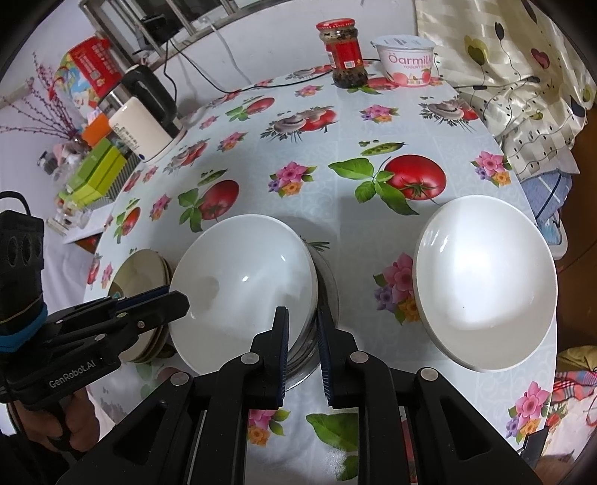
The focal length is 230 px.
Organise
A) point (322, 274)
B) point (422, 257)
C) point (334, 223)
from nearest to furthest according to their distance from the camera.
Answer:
point (422, 257), point (322, 274), point (334, 223)

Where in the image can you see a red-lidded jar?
(343, 56)

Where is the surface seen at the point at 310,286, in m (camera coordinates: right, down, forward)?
(0.007, 0.019, 0.132)

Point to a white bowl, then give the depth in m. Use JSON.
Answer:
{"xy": [246, 287], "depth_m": 0.177}

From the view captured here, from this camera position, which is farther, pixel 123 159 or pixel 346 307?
pixel 123 159

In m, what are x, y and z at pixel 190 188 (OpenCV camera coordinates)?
(-0.175, -0.107, 0.334)

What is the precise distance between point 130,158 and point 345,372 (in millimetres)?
753

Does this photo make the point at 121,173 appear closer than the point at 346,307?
No

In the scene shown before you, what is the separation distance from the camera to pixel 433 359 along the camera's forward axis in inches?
5.45

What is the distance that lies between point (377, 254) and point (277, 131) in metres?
0.26

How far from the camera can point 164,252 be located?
0.29 meters

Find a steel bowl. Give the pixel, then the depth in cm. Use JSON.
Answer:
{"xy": [328, 291], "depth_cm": 15.7}

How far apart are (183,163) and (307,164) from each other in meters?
0.27

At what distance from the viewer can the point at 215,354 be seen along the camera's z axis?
14.3 cm

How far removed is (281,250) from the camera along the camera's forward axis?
156 millimetres

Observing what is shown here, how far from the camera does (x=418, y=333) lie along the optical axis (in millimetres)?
151

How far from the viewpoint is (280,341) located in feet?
0.30

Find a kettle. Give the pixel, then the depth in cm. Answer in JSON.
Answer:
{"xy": [146, 123], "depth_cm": 37.7}

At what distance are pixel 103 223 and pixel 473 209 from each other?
2.436ft

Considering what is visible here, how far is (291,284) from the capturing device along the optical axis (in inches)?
6.17

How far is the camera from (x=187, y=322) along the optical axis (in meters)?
0.15

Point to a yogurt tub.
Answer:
(407, 60)
